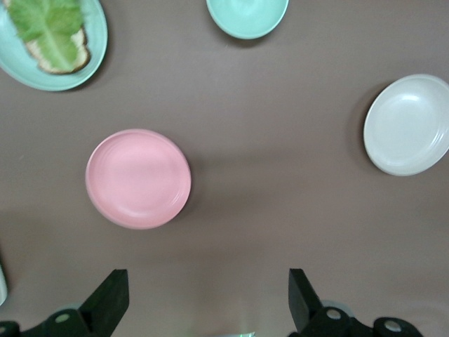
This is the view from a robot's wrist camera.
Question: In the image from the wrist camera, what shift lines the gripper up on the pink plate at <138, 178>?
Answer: You'd go 16.7 centimetres to the left and 1.4 centimetres up.

